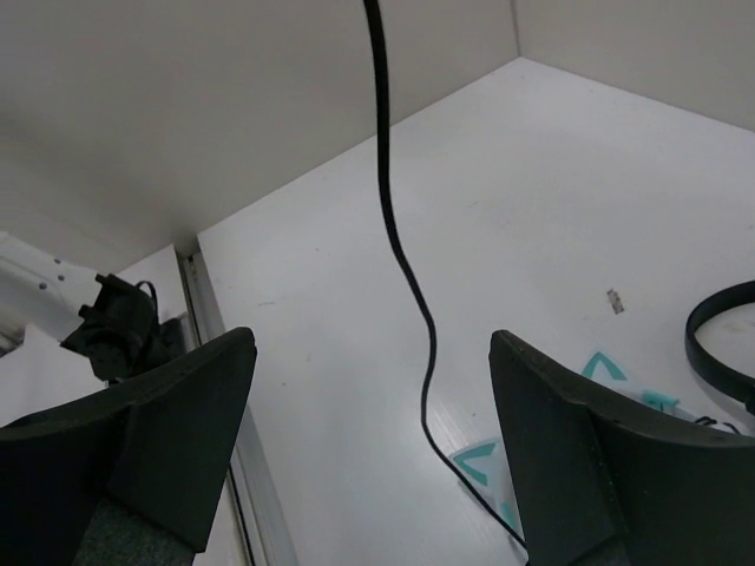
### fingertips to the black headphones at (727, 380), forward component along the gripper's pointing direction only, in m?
0.087

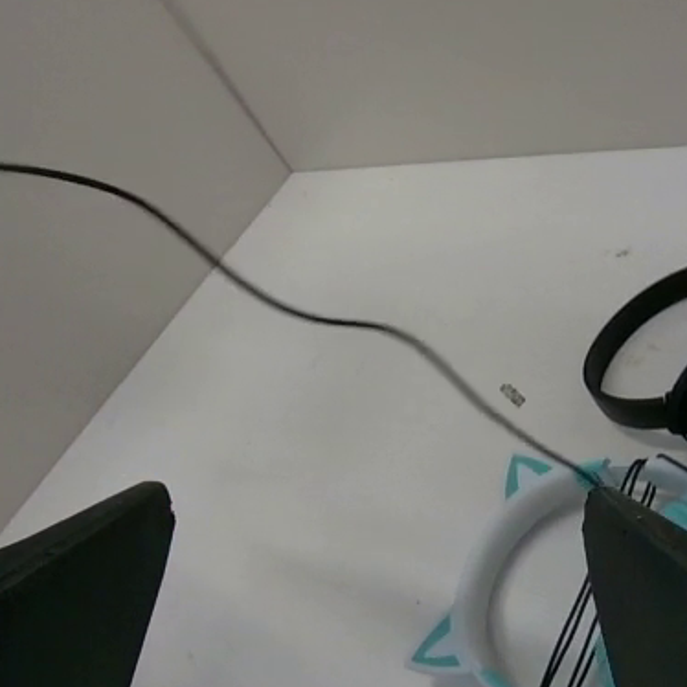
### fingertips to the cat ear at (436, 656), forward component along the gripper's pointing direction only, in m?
0.091

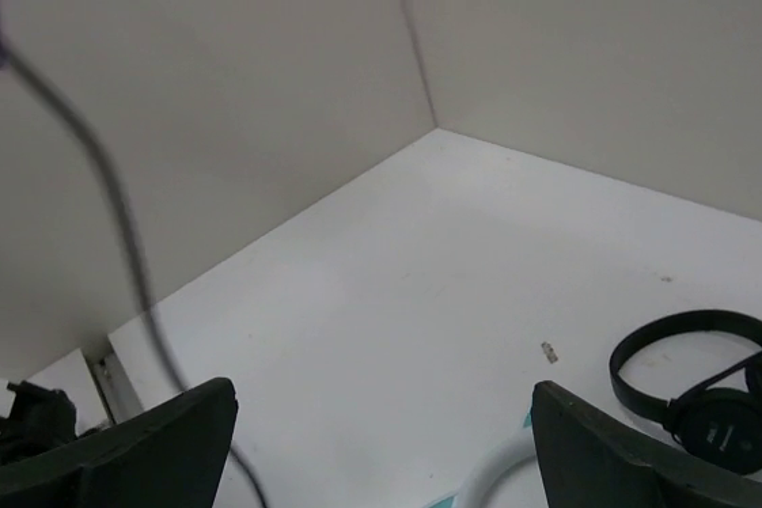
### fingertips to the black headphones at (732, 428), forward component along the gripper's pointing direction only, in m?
0.123

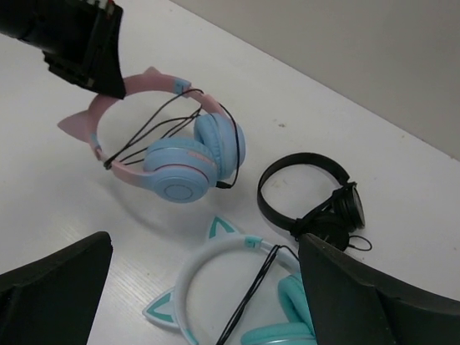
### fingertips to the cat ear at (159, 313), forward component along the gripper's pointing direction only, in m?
0.072

